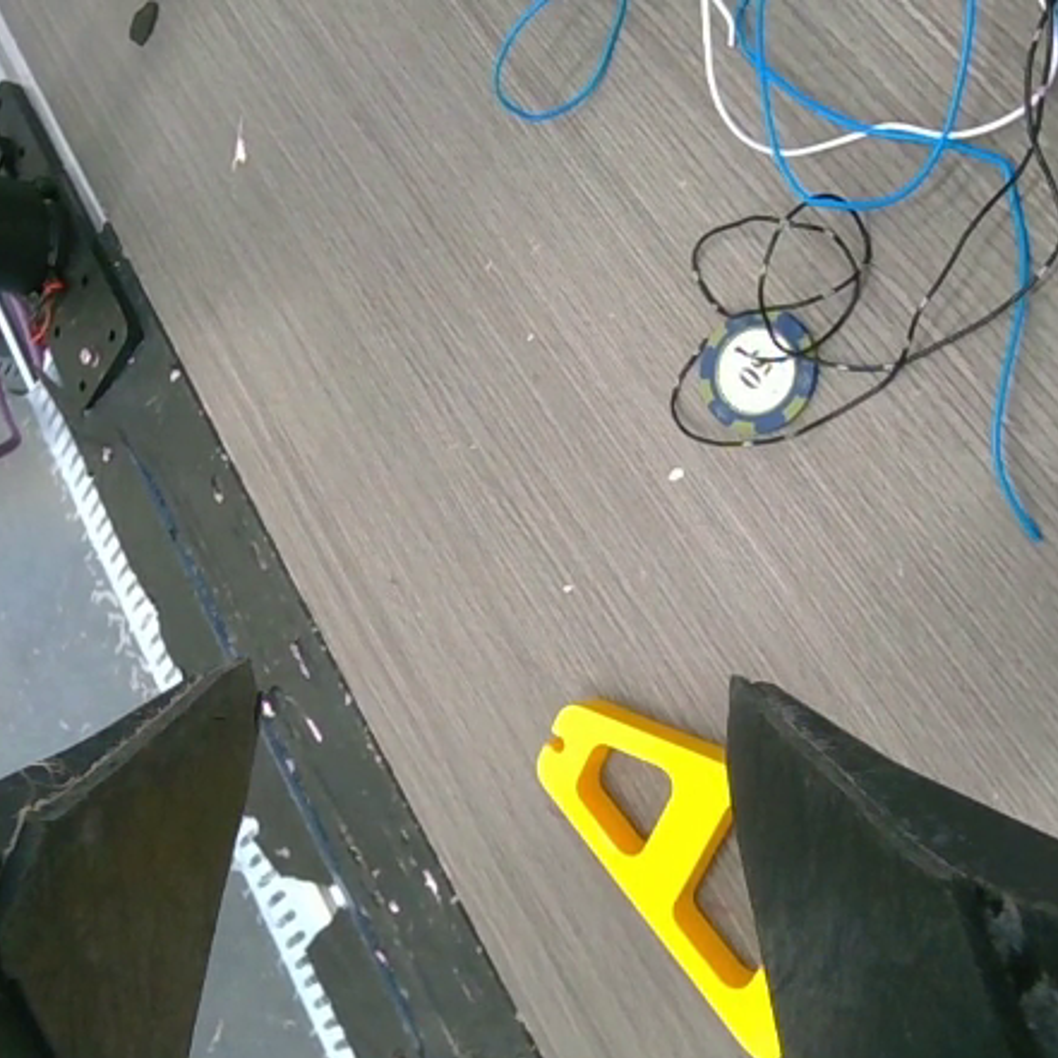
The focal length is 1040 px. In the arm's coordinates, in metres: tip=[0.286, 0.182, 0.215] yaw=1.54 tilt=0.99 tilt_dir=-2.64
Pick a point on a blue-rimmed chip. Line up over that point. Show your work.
Blue-rimmed chip: at (759, 382)
Where the gripper would land: (911, 599)
Gap right in the image ≈ -0.048 m
Gap up in the image ≈ 0.067 m
Image right, in the arm's axes = (cos(yaw), sin(yaw)) = (cos(1.54), sin(1.54)) = (0.031, 1.000)
Image up, in the arm's axes = (-sin(yaw), cos(yaw)) = (-1.000, 0.031)
Move = gap right × image right + gap up × image up = -0.048 × (0.031, 1.000) + 0.067 × (-1.000, 0.031) = (-0.068, -0.046) m
Goal = tip + move = (0.286, 0.182) + (-0.068, -0.046) = (0.218, 0.136) m
Distance to move = √((-0.068)² + (-0.046)²) = 0.082 m
Lined up before moving (within 0.02 m)? 0.082 ≥ 0.02, so no
